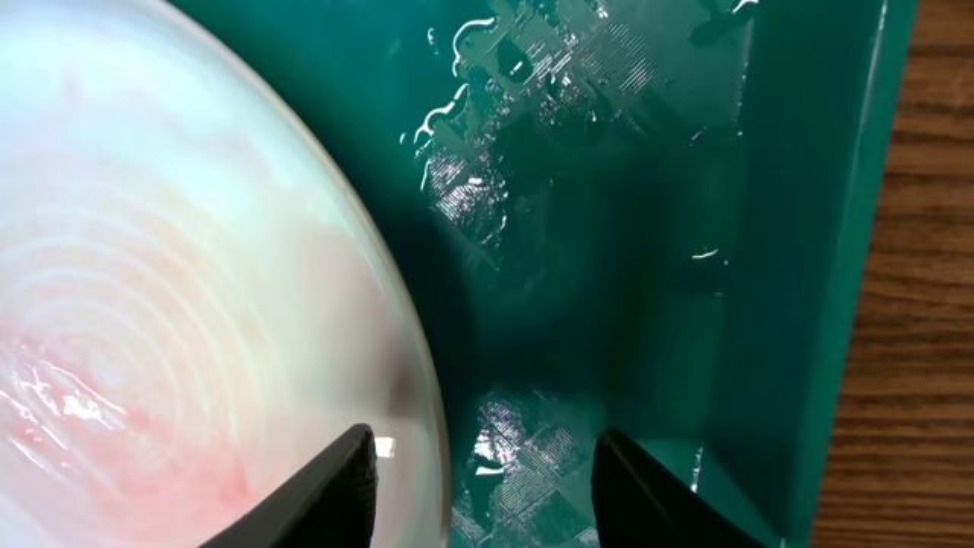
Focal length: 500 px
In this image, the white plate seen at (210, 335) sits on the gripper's left.
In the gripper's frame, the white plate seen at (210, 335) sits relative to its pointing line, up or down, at 1.4 centimeters up.
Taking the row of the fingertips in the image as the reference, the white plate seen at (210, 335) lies above it.
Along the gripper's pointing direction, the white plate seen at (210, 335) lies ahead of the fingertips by 1.9 centimeters.
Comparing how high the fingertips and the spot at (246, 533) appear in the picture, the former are higher.
